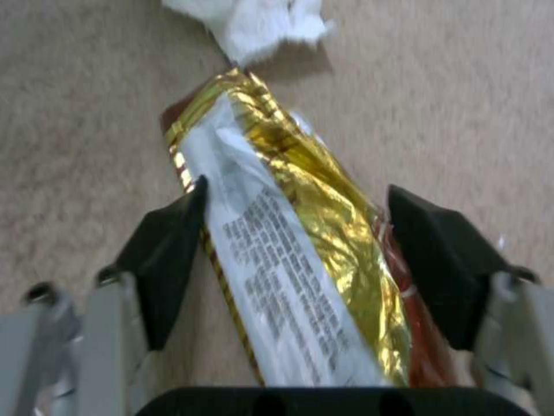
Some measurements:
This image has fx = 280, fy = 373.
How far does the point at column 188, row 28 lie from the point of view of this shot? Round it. It's roughly 7 inches from the lens.
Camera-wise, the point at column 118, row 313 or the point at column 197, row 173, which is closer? The point at column 118, row 313 is closer.
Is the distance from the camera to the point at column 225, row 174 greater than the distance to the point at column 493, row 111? nope
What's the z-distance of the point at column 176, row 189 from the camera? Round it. I'd say 6 inches.
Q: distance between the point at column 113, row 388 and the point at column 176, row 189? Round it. Just about 4 inches.
